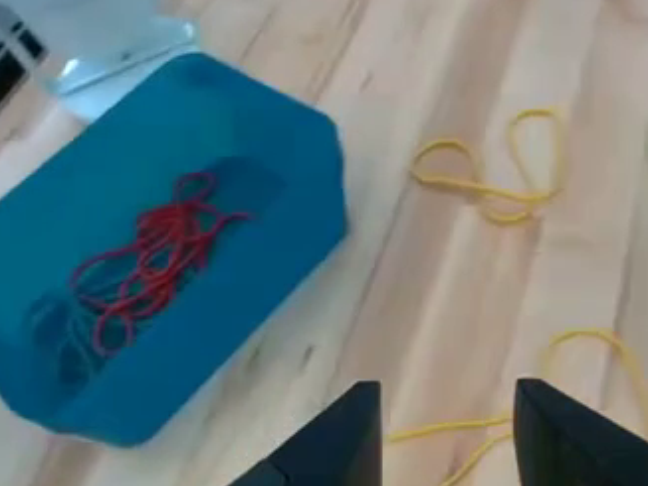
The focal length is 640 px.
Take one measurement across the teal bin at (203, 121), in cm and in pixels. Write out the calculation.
Actual size ≈ 13.6 cm
Edge pixels: (70, 146), (239, 345)
Apparent size = √((239 − 70)² + (345 − 146)²) = 261 px
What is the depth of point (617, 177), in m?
0.341
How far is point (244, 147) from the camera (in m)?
0.393
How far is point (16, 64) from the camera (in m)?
0.480
